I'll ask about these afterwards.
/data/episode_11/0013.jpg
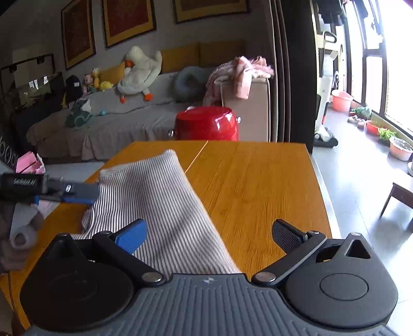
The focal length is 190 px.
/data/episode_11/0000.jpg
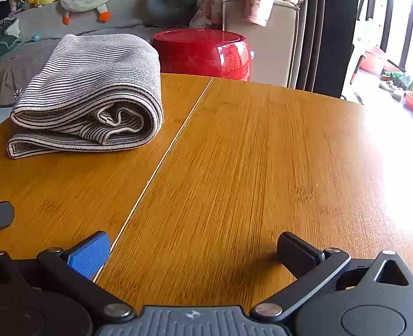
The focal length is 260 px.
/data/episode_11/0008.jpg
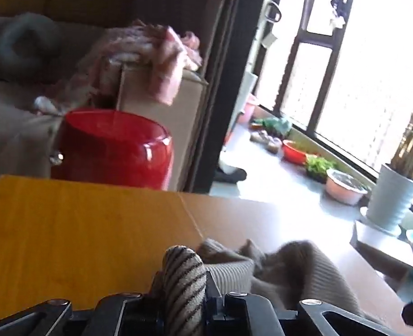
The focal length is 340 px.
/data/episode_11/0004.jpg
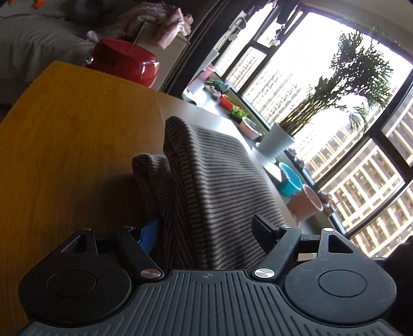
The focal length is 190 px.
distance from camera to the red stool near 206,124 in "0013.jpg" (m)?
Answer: Approximately 0.67 metres.
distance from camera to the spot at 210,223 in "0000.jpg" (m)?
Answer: Approximately 0.17 metres.
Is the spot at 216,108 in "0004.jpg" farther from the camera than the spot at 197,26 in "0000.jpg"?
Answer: Yes.
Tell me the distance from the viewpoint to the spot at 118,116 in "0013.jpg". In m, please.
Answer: Approximately 1.48 metres.
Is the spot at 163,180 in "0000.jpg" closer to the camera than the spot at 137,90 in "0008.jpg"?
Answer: Yes.
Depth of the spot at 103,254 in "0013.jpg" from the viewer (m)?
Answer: Approximately 0.07 metres.
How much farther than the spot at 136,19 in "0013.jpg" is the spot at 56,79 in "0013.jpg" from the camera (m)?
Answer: Approximately 0.51 metres.
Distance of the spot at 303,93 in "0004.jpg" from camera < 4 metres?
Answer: Yes.
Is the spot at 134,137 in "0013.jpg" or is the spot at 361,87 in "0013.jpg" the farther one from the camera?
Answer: The spot at 361,87 in "0013.jpg".
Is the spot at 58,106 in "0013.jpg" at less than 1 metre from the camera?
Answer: No.
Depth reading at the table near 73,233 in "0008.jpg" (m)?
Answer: Approximately 0.35 metres.
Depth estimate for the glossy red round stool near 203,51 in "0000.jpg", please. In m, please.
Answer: Approximately 0.50 metres.
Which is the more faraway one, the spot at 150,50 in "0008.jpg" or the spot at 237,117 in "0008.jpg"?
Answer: The spot at 237,117 in "0008.jpg".
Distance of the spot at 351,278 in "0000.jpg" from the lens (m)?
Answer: Approximately 0.08 metres.
